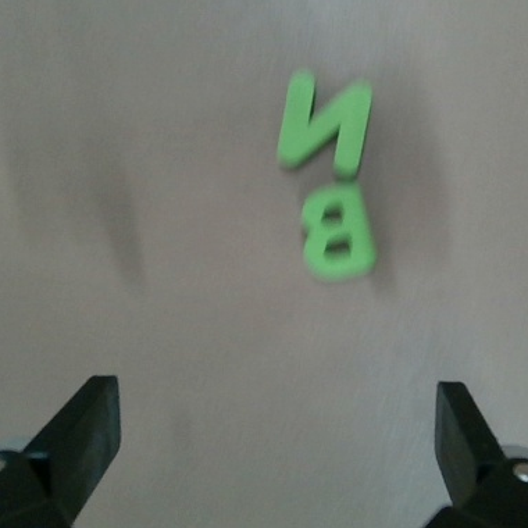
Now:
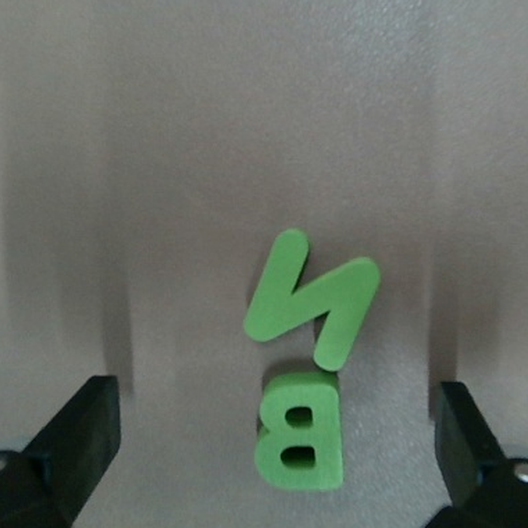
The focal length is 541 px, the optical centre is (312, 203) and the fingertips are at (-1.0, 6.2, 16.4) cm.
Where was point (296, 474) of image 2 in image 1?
[339, 266]
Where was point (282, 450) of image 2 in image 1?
[325, 247]
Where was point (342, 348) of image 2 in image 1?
[355, 150]
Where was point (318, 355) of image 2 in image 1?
[338, 160]
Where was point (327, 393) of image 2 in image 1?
[350, 191]
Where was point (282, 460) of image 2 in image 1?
[326, 257]
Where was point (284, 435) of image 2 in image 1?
[324, 233]
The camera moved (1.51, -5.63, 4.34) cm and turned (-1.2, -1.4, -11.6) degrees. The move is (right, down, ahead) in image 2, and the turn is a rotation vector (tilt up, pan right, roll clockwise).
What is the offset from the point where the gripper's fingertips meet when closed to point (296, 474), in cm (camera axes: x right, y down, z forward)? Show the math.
In image 1: (339, 266)
Lens distortion: small
With the camera's turn undone = (339, 266) rotated by (1.2, 1.4, 11.6) degrees = (340, 260)
Shift in y = 260 − 474 = -214 px
Pixels from centre = 260 − 203 = 57 px
Depth = (focal length × move down − pixels from centre × move ahead) / shift = (541 × (-5.63) − 57 × 4.34) / (-214) = (-3045.83 − 247.38) / (-214) = -3293.21 / (-214) = 15.4 cm
Right of the camera = (x − centre x) × depth / focal length = (296 − 312) × 15.4 / 541 = -0.5 cm
Down from the camera = (y − centre y) × depth / focal length = (474 − 203) × 15.4 / 541 = 7.7 cm
Offset = (right, down, depth) − fingertips = (-0.5, 7.7, 15.4) − (-1.0, 6.2, 16.4) = (0.5, 1.5, -1.0) cm
Between the fingers? maybe
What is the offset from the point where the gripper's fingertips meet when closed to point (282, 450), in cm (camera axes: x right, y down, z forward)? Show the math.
In image 1: (325, 247)
Lens distortion: small
With the camera's turn undone = (325, 247) rotated by (1.2, 1.4, 11.6) degrees = (330, 239)
Shift in y = 239 − 450 = -211 px
Pixels from centre = 239 − 203 = 36 px
Depth = (focal length × move down − pixels from centre × move ahead) / shift = (541 × (-5.63) − 36 × 4.34) / (-211) = (-3045.83 − 156.24) / (-211) = -3202.07 / (-211) = 15.2 cm
Right of the camera = (x − centre x) × depth / focal length = (282 − 312) × 15.2 / 541 = -0.8 cm
Down from the camera = (y − centre y) × depth / focal length = (450 − 203) × 15.2 / 541 = 6.9 cm
Offset = (right, down, depth) − fingertips = (-0.8, 6.9, 15.2) − (-1.0, 6.2, 16.4) = (0.2, 0.7, -1.2) cm
Between the fingers? yes
